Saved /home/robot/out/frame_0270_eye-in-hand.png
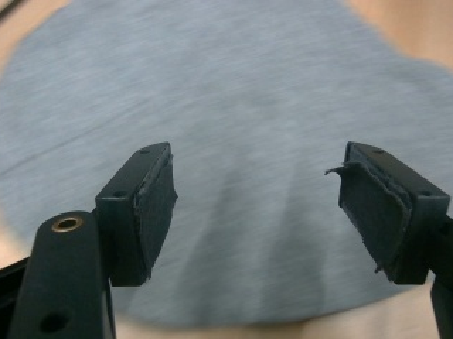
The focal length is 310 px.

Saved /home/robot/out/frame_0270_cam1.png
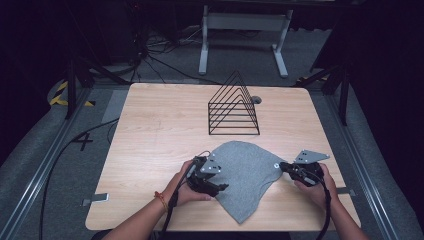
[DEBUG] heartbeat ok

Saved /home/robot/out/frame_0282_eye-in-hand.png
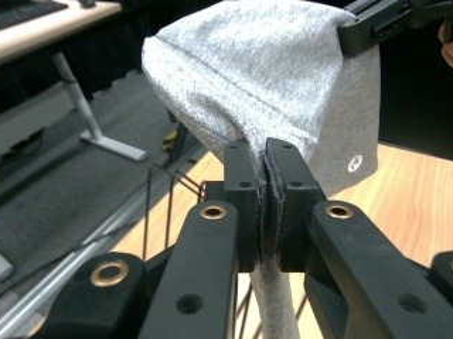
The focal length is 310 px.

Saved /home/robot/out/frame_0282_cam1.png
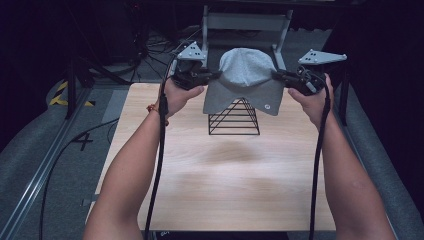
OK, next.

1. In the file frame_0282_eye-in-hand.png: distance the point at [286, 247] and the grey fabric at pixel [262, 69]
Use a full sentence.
A straight line from the point at [286, 247] to the grey fabric at pixel [262, 69] would be 4.2 inches long.
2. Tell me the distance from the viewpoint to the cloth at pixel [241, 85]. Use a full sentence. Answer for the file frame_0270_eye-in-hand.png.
The distance between the lens and the cloth at pixel [241, 85] is 6.5 inches.
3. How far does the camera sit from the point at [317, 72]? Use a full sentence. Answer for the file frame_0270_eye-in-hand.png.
The point at [317, 72] appears at a camera distance of 6.7 inches.
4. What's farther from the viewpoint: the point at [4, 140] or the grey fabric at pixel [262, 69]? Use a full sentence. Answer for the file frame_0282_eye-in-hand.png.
Between the point at [4, 140] and the grey fabric at pixel [262, 69], the greater distance from the camera belongs to the point at [4, 140].
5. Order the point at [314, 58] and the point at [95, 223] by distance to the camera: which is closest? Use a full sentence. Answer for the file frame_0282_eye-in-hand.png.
The nearer to the camera, of the point at [314, 58] and the point at [95, 223], is the point at [314, 58].
